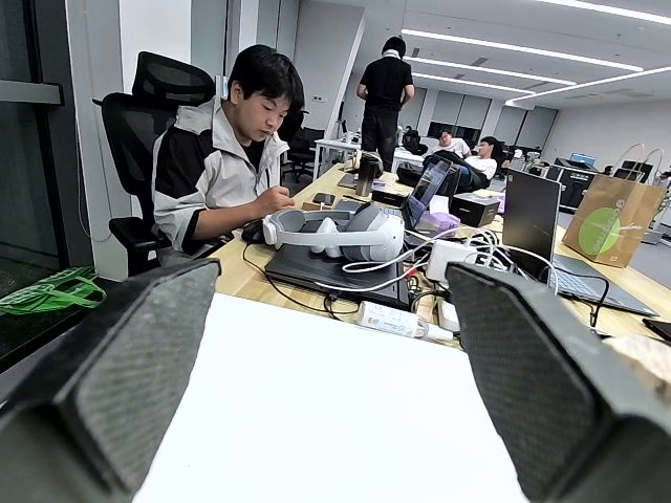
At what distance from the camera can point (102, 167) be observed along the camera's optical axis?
1.321m

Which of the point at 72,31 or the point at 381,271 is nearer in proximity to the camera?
the point at 381,271

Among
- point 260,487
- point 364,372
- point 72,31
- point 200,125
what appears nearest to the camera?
point 260,487

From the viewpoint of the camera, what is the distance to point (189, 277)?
0.080 metres

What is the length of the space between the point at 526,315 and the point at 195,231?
91.3cm

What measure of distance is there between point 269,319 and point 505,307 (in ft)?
1.354

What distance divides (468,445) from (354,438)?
4.57 inches

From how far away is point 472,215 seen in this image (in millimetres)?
1258

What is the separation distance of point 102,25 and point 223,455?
1.485m

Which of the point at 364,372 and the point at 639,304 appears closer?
the point at 364,372

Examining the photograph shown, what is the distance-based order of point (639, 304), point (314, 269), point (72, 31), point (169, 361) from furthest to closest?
1. point (72, 31)
2. point (639, 304)
3. point (314, 269)
4. point (169, 361)

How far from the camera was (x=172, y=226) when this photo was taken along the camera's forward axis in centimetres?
86.8

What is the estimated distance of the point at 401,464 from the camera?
0.946ft

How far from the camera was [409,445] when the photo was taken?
308mm

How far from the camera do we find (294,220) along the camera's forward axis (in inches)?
28.66

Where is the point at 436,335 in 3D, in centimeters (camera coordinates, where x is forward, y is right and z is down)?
(47.5, 15.4, 11.4)

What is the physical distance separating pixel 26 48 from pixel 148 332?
174.6 cm

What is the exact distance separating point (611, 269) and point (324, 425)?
1.150 metres

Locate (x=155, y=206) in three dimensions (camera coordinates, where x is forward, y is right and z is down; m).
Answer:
(0.870, -0.485, -0.143)

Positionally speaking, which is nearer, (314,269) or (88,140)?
(314,269)

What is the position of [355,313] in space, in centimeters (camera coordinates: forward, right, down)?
(51.3, 3.6, 8.8)

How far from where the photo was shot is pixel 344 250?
624 millimetres

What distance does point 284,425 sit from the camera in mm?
305
